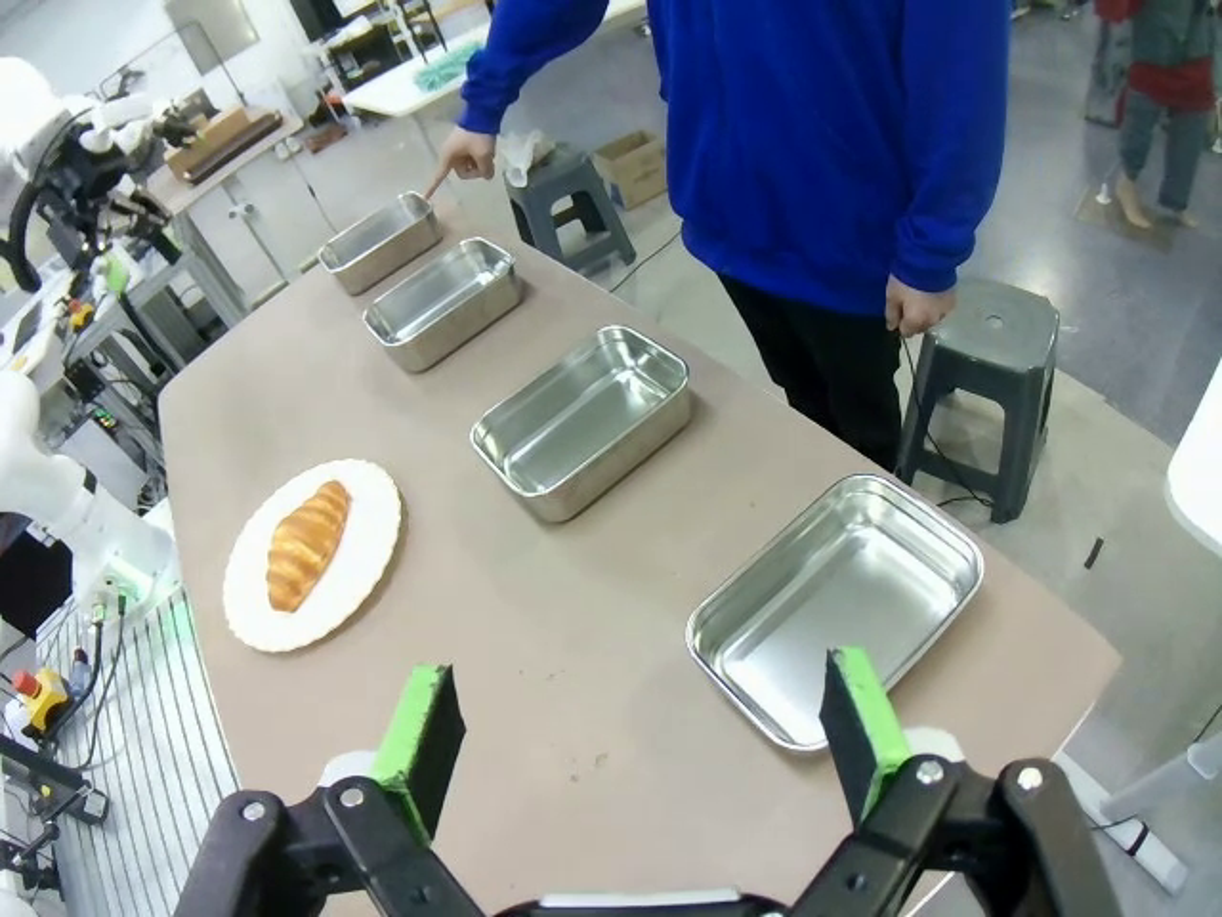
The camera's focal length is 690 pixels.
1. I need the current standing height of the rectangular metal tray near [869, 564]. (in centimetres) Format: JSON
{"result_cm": 4.4}
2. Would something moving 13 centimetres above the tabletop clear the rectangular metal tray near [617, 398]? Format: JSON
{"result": true}
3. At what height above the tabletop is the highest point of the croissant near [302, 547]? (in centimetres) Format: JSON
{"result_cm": 4.2}
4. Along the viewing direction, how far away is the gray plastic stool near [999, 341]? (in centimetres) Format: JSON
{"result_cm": 113.7}
